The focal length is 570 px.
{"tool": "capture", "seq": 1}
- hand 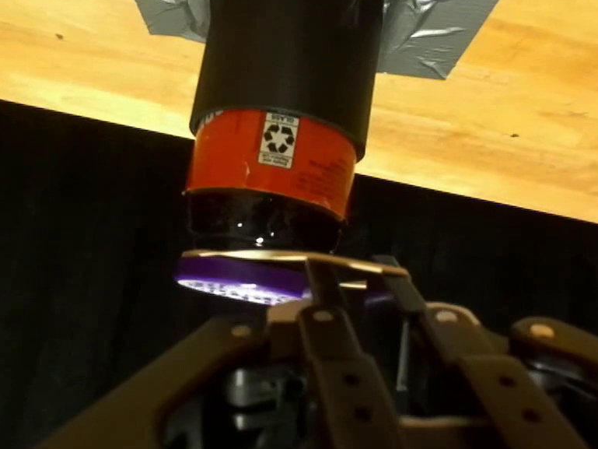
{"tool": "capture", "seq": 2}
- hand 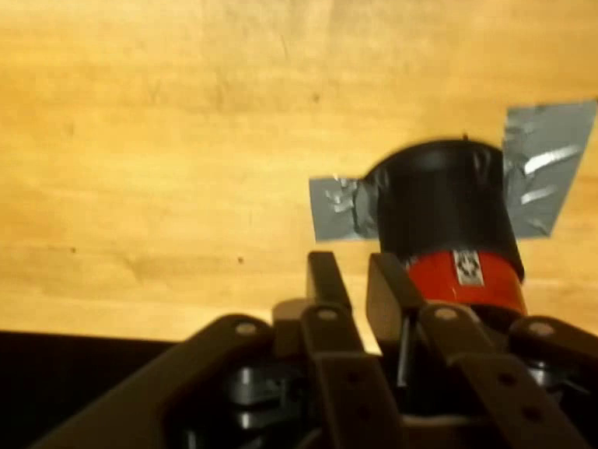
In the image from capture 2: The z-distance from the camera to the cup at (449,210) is 33.9 cm.
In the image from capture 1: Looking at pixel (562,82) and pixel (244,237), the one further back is pixel (562,82).
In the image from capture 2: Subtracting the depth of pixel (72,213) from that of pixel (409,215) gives -6.6 cm.
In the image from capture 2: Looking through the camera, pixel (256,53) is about 29.5 cm away.
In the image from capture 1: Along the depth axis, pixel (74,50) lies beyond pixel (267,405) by 22.8 cm.
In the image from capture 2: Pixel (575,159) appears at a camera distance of 35.9 cm.
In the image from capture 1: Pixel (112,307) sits 79.3 cm from the camera.
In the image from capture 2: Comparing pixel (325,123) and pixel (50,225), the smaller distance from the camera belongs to pixel (325,123).
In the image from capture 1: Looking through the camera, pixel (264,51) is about 22.8 cm away.
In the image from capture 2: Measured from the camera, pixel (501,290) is 31.6 cm away.
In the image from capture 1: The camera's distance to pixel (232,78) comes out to 22.9 cm.
